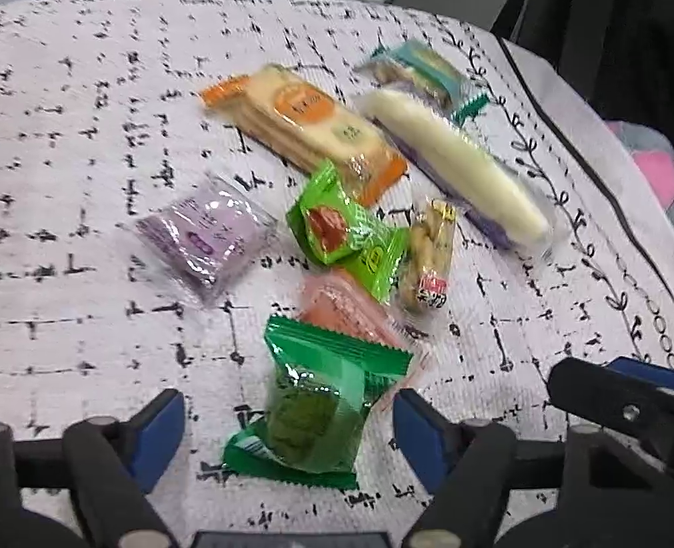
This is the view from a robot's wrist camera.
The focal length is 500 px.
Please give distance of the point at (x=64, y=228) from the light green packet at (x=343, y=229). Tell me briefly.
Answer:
4.8 in
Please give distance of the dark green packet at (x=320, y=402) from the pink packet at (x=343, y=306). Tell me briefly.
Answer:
2.0 in
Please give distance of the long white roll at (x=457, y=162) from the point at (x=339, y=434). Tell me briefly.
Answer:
6.1 in
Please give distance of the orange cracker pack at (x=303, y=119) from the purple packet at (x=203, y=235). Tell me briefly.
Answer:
3.3 in
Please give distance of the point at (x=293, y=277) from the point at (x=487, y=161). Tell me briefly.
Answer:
4.6 in
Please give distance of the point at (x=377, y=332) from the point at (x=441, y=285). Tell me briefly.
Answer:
1.6 in
